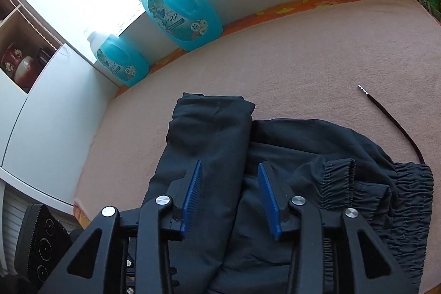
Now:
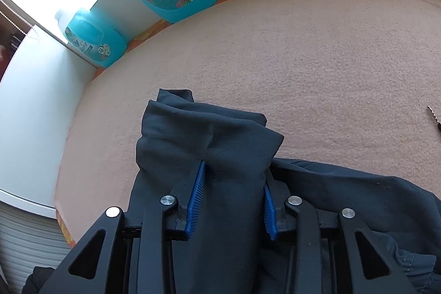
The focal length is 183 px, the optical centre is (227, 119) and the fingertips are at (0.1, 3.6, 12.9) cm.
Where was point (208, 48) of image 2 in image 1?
[215, 68]
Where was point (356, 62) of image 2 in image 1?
[305, 68]
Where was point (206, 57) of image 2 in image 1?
[214, 74]
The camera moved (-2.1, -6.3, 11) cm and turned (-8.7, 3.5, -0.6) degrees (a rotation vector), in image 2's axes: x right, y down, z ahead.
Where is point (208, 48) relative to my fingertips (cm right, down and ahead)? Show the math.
Match in image 1: (215, 68)
Lens distortion: too large to triangulate
Estimated depth ≈ 25.7 cm
Right of the camera ≈ -2.7 cm
Down from the camera ≈ -10.7 cm
Offset = (right, down, depth) − fingertips = (-2.7, -10.7, 25.7) − (0.1, 3.6, 12.9) = (-2.8, -14.3, 12.8) cm
Between the fingers? no
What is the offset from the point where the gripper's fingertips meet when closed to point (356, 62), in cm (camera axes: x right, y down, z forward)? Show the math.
Match in image 1: (305, 68)
Lens distortion: too large to triangulate
Estimated depth ≈ 14.5 cm
Right of the camera ≈ 13.2 cm
Down from the camera ≈ -5.8 cm
Offset = (right, down, depth) − fingertips = (13.2, -5.8, 14.5) − (0.1, 3.6, 12.9) = (13.1, -9.4, 1.6) cm
Between the fingers? no
